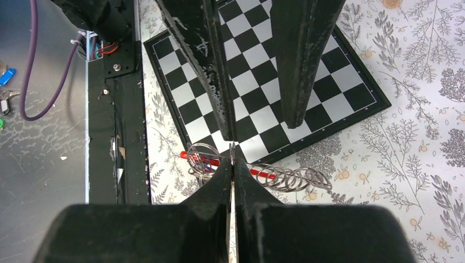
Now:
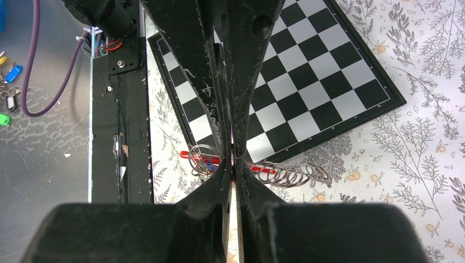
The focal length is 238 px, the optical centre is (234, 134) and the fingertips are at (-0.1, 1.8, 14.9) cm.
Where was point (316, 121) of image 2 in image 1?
[307, 123]
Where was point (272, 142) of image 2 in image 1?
[266, 143]
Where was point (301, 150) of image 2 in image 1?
[294, 151]
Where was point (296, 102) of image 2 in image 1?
[288, 105]
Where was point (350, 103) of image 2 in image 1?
[339, 105]
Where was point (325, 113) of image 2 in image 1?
[316, 115]
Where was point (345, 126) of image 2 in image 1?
[335, 127]
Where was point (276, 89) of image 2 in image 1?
[269, 92]
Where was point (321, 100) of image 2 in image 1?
[312, 103]
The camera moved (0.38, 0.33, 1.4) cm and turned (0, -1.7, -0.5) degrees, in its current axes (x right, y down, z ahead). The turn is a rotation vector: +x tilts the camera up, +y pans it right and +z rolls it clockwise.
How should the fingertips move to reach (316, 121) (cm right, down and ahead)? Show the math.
Same point in image 1: (307, 123)
Lens distortion: small
With the camera's turn undone = (307, 123) rotated by (0, 1.7, 0.5) degrees = (315, 124)
Shift in y = 124 - 121 = 3 px, too small to triangulate
Depth ≈ 35.1 cm
Right of the camera = (x - centre x) * depth / focal length = (316 - 234) * 35.1 / 238 = 12.1 cm
Down from the camera = (y - centre y) * depth / focal length = (121 - 134) * 35.1 / 238 = -1.9 cm
Offset = (right, down, depth) - fingertips = (12.1, -1.9, 35.1) - (-0.1, 1.8, 14.9) = (12.2, -3.7, 20.2) cm
Between the fingers? no
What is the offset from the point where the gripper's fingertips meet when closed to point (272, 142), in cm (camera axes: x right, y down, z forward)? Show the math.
Same point in image 1: (266, 143)
Lens distortion: small
With the camera's turn undone = (266, 143) rotated by (0, 1.7, 0.5) degrees = (273, 143)
Shift in x = 273 - 272 = 1 px, too small to triangulate
Depth ≈ 35.9 cm
Right of the camera = (x - centre x) * depth / focal length = (272 - 234) * 35.9 / 238 = 5.7 cm
Down from the camera = (y - centre y) * depth / focal length = (142 - 134) * 35.9 / 238 = 1.2 cm
Offset = (right, down, depth) - fingertips = (5.7, 1.2, 35.9) - (-0.1, 1.8, 14.9) = (5.8, -0.6, 21.0) cm
Between the fingers? no
